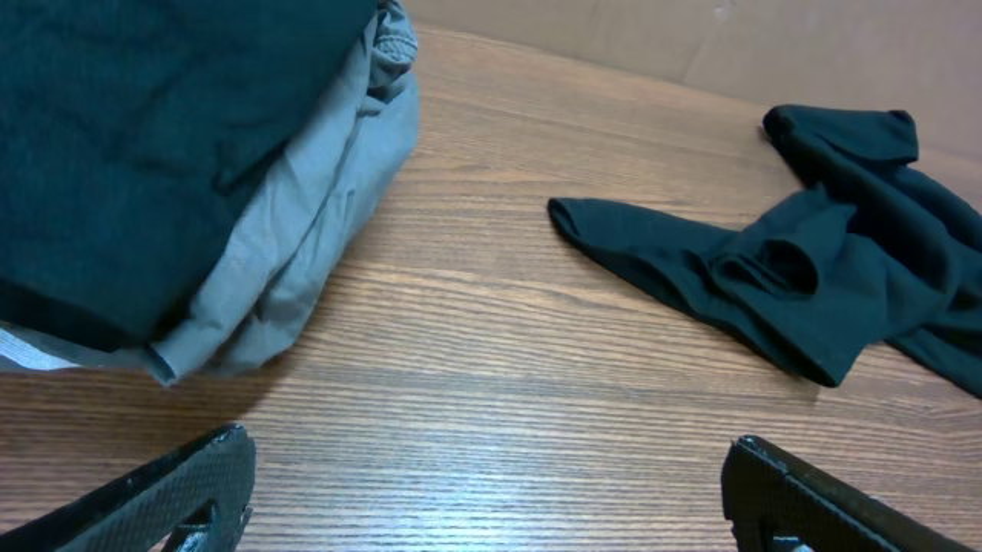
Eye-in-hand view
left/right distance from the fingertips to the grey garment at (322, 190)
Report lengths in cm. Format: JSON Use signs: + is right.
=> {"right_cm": -6.5}
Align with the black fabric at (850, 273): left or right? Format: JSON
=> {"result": "right"}
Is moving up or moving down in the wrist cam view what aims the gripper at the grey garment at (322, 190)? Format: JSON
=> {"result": "up"}
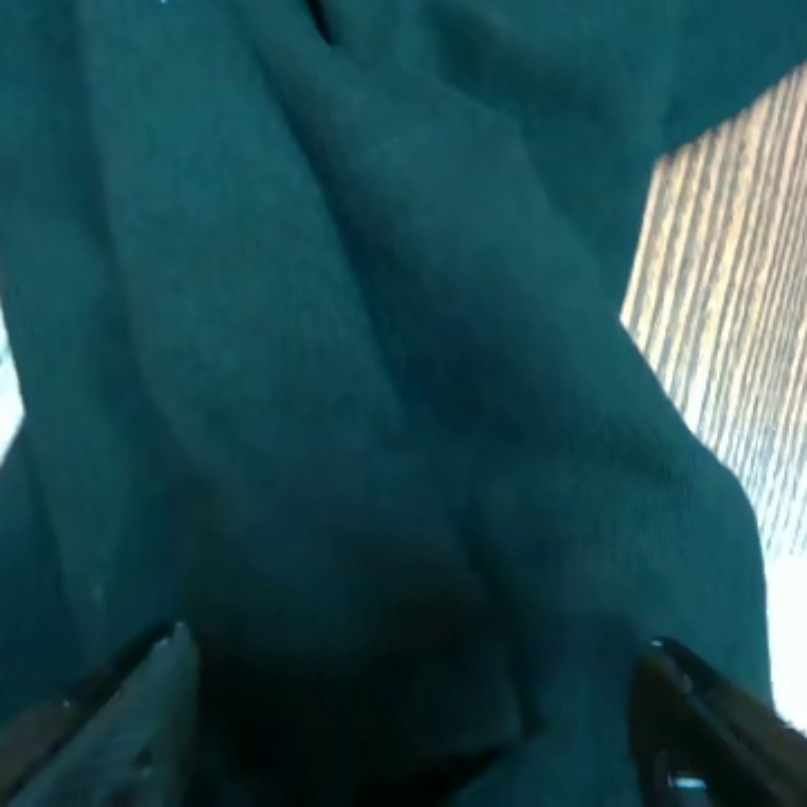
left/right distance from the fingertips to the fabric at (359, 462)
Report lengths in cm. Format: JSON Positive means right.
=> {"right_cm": -0.9}
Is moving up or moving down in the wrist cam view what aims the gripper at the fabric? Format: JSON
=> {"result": "up"}
